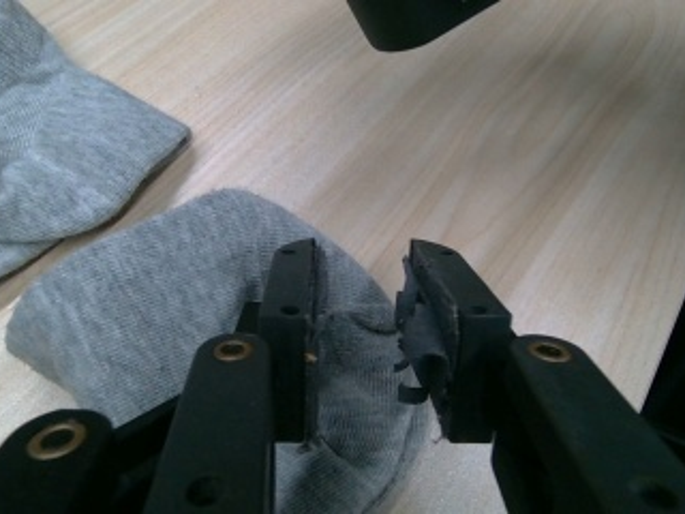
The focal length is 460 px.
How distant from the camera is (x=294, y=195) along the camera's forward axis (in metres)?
0.14

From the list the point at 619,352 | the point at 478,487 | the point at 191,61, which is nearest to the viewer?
the point at 478,487

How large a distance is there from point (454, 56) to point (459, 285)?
0.408ft

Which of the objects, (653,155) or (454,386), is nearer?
(454,386)

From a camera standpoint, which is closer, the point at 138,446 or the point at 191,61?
the point at 138,446

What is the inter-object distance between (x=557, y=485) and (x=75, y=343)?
0.09 metres

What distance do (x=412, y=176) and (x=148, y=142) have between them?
0.08 m

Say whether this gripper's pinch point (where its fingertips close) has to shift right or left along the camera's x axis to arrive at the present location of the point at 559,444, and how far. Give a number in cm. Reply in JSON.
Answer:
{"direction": "right", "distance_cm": 2.0}

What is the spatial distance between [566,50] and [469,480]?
0.17m

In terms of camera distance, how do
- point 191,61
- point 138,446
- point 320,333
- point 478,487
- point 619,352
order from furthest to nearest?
point 191,61, point 619,352, point 478,487, point 320,333, point 138,446

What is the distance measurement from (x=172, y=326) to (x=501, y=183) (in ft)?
0.36

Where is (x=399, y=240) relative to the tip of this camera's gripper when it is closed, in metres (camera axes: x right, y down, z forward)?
(0.011, -0.011, 0.025)

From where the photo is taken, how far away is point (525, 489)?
0.223 feet

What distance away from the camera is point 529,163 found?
0.516 feet

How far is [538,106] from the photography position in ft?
0.56

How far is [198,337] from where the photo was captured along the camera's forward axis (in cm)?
8.4

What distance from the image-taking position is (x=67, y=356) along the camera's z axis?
0.09 meters

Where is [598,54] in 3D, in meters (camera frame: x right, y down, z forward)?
(0.102, -0.081, 0.188)

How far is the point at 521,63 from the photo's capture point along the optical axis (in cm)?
18.0

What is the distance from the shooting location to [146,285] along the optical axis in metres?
0.10

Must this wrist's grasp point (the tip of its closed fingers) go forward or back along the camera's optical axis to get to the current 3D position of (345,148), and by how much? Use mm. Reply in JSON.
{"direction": "forward", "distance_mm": 38}

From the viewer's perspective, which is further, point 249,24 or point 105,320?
point 249,24

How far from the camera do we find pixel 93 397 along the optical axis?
0.279 feet

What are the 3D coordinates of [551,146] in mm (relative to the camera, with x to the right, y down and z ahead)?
(72, -38, 162)

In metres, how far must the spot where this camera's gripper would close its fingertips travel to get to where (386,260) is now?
0.02

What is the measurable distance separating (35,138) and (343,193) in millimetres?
90

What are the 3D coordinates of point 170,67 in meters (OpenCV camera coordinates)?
(-0.060, -0.066, 0.157)
